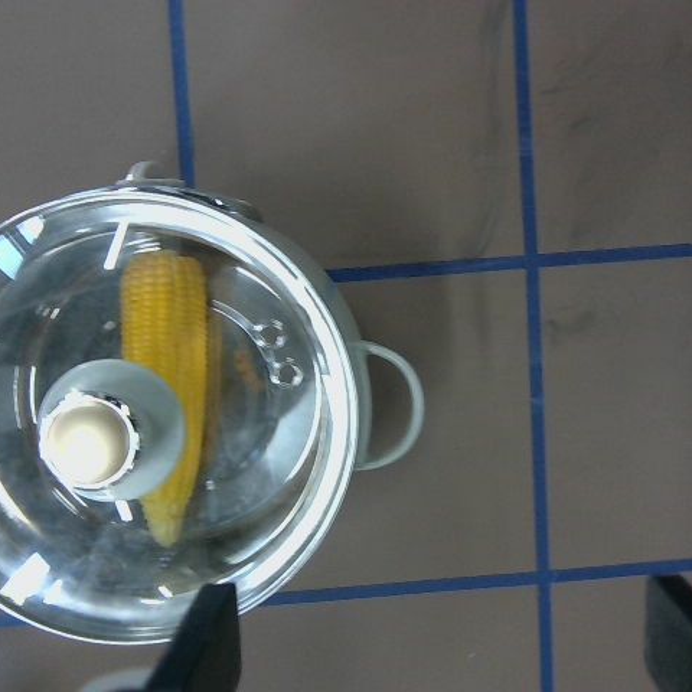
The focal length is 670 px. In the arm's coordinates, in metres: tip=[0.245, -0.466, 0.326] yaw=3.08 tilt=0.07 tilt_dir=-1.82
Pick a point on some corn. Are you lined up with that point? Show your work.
Corn: pixel (163, 287)
Going straight down, the gripper lands at: (399, 414)
Error right in the picture: about -0.139 m
Error up in the picture: about 0.090 m
Picture right, in the arm's axes = (cos(yaw), sin(yaw)) = (cos(3.08), sin(3.08)) = (-0.998, 0.062)
Picture up, in the arm's axes = (-sin(yaw), cos(yaw)) = (-0.062, -0.998)
Move = error right * picture right + error up * picture up = -0.139 * (-0.998, 0.062) + 0.090 * (-0.062, -0.998) = (0.133, -0.098) m
Goal = tip + move = (0.245, -0.466) + (0.133, -0.098) = (0.378, -0.564) m
Length of the move = sqrt(0.133^2 + (-0.098)^2) = 0.165 m
Lined up (within 0.02 m)? 0.165 >= 0.02, so no
